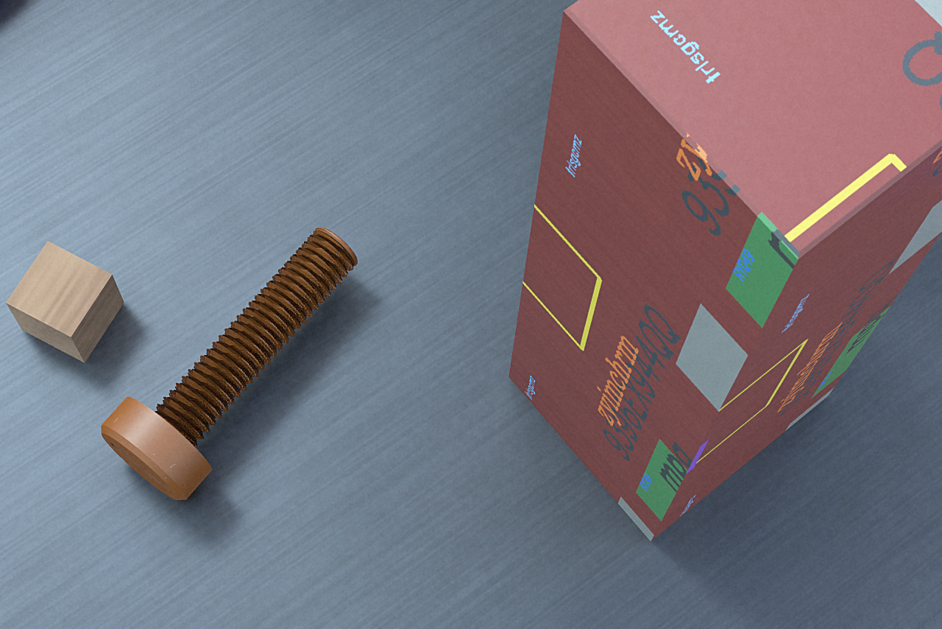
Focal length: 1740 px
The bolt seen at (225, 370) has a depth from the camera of 473 millimetres.
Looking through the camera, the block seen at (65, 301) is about 479 millimetres away.
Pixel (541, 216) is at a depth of 388 millimetres.
